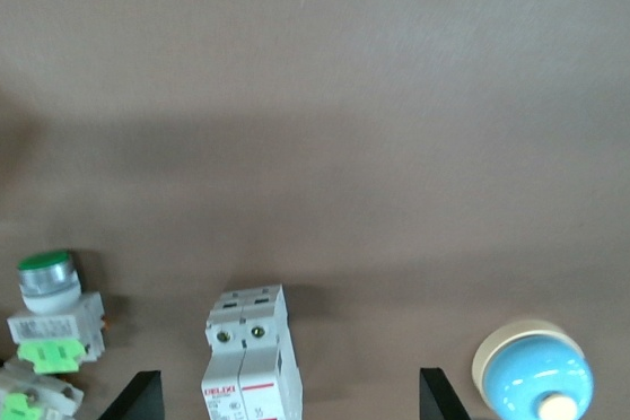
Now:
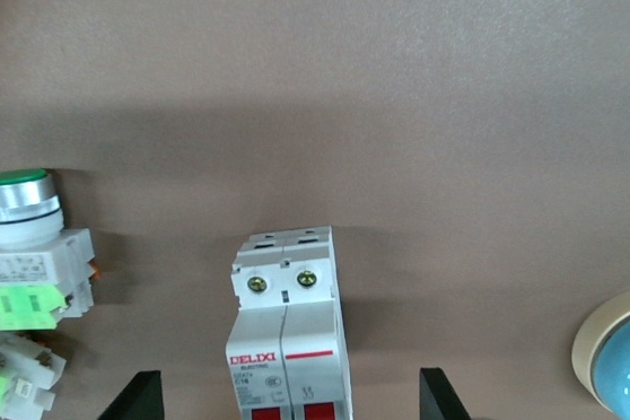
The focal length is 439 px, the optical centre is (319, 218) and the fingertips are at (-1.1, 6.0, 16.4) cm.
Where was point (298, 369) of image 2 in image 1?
[251, 396]
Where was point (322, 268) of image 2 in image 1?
[268, 323]
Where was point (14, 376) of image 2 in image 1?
[45, 407]
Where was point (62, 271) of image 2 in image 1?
[82, 328]
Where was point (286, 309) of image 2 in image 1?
[244, 353]
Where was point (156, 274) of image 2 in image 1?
[151, 324]
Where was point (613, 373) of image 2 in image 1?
[495, 386]
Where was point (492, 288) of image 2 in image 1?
[406, 326]
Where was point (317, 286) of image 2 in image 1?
[266, 336]
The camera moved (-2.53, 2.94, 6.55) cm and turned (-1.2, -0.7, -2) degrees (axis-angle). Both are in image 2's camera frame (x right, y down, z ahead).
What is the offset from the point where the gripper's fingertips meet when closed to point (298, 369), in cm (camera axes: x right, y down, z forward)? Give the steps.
Same point in image 1: (251, 396)
Lens distortion: small
With the camera's turn undone = (251, 396) rotated by (1.2, 0.7, 2) degrees = (251, 383)
Shift in x = 251 - 298 = -47 px
Pixels from centre = 251 - 319 = -68 px
Depth = (focal length · move right - pixels from centre · move ahead) / shift = (439 · (-2.53) - (-68) · 6.55) / (-47) = (-1110.67 - (-445.4)) / (-47) = -665.27 / (-47) = 14.2 cm
Right of the camera = (x - centre x) · depth / focal length = (298 - 319) · 14.2 / 439 = -0.7 cm
Down from the camera = (y - centre y) · depth / focal length = (369 - 218) · 14.2 / 439 = 4.9 cm
From the fingertips = (right, down, depth) - fingertips = (-0.7, 4.9, 14.2) - (-1.1, 6.0, 16.4) = (0.4, -1.1, -2.2) cm
Would closing now pinch that exact spot? maybe
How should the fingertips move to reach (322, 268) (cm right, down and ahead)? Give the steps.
Same point in image 1: (268, 323)
Lens distortion: small
With the camera's turn undone = (268, 323) rotated by (1.2, 0.7, 2) degrees = (270, 311)
Shift in x = 270 - 322 = -52 px
Pixels from centre = 270 - 319 = -49 px
Depth = (focal length · move right - pixels from centre · move ahead) / shift = (439 · (-2.53) - (-49) · 6.55) / (-52) = (-1110.67 - (-320.95)) / (-52) = -789.72 / (-52) = 15.2 cm
Right of the camera = (x - centre x) · depth / focal length = (322 - 319) · 15.2 / 439 = 0.1 cm
Down from the camera = (y - centre y) · depth / focal length = (268 - 218) · 15.2 / 439 = 1.7 cm
From the fingertips = (right, down, depth) - fingertips = (0.1, 1.7, 15.2) - (-1.1, 6.0, 16.4) = (1.2, -4.3, -1.2) cm
Would closing now pinch that exact spot? no
